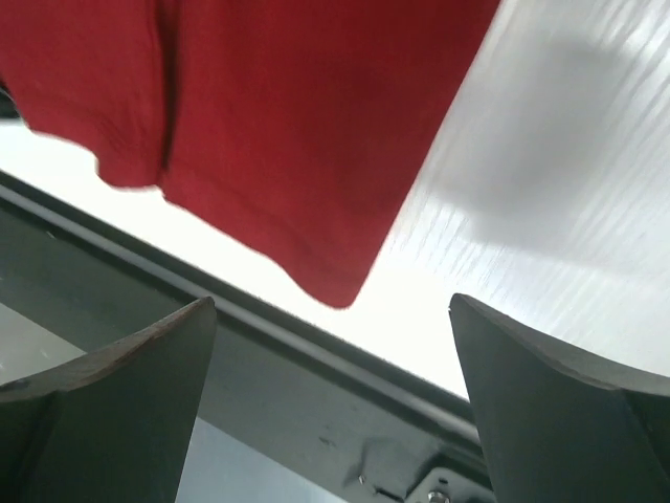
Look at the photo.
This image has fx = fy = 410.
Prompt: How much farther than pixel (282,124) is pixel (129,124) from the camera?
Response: 3.0 cm

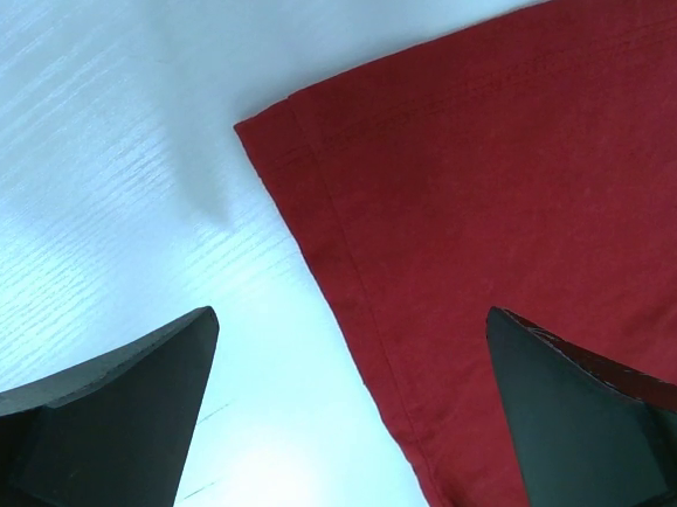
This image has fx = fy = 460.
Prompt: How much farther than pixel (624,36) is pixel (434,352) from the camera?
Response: 5.8 cm

